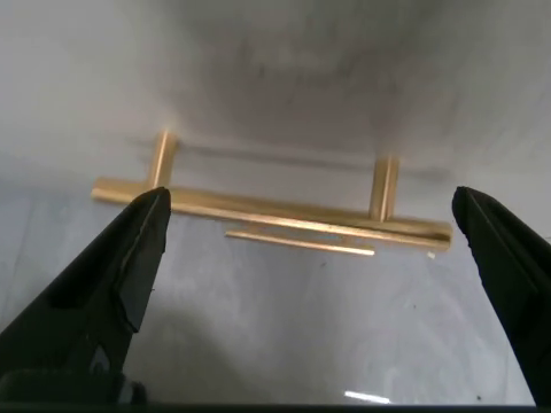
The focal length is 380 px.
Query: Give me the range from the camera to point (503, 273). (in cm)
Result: 9.6
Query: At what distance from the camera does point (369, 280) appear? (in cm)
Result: 53.0
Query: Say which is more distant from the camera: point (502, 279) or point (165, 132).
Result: point (165, 132)
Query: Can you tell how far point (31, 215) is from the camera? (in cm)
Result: 61.1
